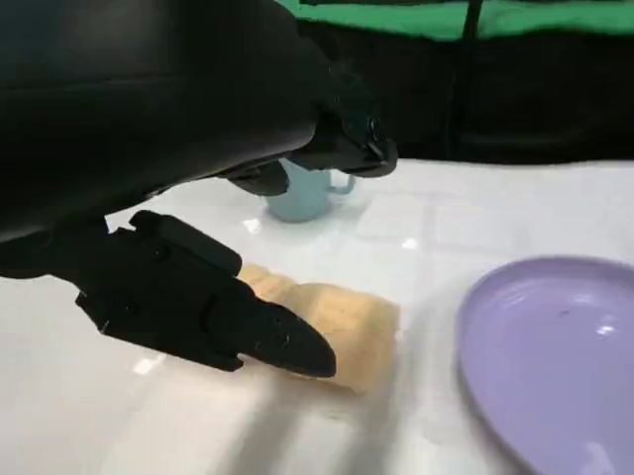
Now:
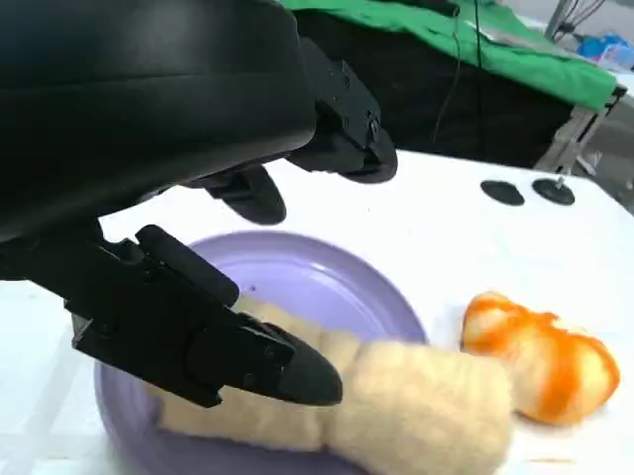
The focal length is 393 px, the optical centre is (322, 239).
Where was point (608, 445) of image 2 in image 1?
out of view
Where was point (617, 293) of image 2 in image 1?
out of view
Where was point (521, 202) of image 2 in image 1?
out of view
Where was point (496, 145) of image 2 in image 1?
out of view
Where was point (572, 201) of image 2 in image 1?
out of view
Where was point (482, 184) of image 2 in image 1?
out of view
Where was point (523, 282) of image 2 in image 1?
out of view
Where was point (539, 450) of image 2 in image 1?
out of view
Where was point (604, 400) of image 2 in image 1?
out of view
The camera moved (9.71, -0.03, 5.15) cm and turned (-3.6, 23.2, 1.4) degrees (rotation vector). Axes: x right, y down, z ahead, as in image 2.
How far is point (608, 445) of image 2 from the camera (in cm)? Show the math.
Match in image 1: out of view, so can't triangulate
Depth ≈ 24.3 cm
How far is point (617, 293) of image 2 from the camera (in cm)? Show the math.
Match in image 1: out of view, so can't triangulate
Depth ≈ 36.6 cm
